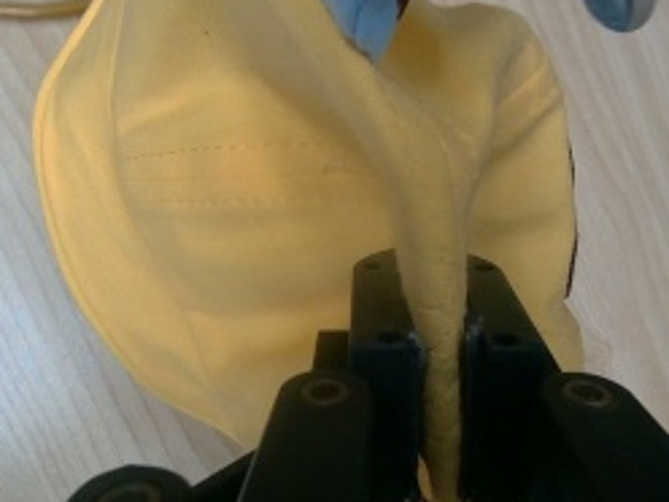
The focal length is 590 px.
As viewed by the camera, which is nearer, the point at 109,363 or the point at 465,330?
the point at 465,330

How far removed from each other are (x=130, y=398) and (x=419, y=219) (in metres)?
0.193

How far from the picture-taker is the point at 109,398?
0.239 meters

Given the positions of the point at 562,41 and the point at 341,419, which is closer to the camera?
the point at 341,419

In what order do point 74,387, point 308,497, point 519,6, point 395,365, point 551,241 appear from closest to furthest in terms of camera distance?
1. point 308,497
2. point 395,365
3. point 551,241
4. point 74,387
5. point 519,6

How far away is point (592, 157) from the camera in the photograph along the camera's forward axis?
297mm

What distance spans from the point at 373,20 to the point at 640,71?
0.275 meters

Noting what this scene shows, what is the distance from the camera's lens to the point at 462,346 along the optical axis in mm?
85

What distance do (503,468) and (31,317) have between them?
20.8 centimetres

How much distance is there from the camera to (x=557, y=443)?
6.5 cm

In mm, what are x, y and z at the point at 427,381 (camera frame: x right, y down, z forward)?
(14, 20, 86)

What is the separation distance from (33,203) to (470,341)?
204mm

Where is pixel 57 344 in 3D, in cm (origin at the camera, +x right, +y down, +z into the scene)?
(-10.8, 3.7, 23.4)

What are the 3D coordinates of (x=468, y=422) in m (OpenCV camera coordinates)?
(0.019, 0.024, 0.080)

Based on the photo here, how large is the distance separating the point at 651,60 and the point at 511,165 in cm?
22.2

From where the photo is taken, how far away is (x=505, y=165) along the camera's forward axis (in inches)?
5.61

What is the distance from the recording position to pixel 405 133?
3.38 inches

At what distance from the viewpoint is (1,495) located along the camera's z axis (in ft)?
0.751

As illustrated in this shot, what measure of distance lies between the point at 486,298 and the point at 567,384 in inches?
0.86

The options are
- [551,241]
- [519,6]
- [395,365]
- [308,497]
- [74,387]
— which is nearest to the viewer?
[308,497]

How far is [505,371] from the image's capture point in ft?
0.251

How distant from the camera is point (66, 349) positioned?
0.771ft

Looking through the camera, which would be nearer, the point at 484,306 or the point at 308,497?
the point at 308,497
